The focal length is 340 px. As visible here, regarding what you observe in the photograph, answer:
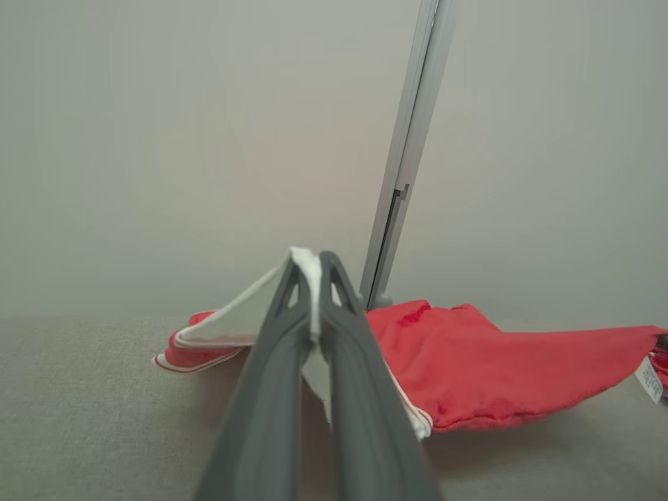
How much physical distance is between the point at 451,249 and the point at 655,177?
53.7 cm

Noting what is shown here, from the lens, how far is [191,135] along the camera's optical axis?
59.4 centimetres

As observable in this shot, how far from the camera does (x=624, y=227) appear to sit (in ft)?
2.826

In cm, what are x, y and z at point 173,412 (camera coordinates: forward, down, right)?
(28.5, 13.8, -13.6)

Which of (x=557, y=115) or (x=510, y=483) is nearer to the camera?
(x=510, y=483)

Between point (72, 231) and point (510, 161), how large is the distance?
89.8cm

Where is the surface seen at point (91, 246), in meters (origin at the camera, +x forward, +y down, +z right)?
(0.639, -0.007, -0.472)

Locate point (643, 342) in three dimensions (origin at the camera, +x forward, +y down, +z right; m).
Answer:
(0.282, 0.076, 0.257)

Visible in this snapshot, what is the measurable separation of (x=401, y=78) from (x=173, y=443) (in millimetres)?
644

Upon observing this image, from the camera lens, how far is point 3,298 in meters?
0.649

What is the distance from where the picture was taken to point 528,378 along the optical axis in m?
0.297

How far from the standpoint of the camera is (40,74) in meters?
0.511

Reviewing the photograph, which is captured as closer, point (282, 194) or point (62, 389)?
point (62, 389)

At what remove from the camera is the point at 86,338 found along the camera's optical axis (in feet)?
1.188

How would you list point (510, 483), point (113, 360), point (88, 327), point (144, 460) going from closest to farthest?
1. point (144, 460)
2. point (510, 483)
3. point (113, 360)
4. point (88, 327)

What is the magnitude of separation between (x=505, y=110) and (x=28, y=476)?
850 mm

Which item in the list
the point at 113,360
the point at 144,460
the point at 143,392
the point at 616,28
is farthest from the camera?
the point at 616,28

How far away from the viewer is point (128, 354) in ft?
1.134

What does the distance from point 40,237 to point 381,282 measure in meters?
0.704

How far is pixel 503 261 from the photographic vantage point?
84.0 cm

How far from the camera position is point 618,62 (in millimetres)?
685

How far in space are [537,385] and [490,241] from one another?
1.878 ft

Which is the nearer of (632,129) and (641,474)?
(641,474)
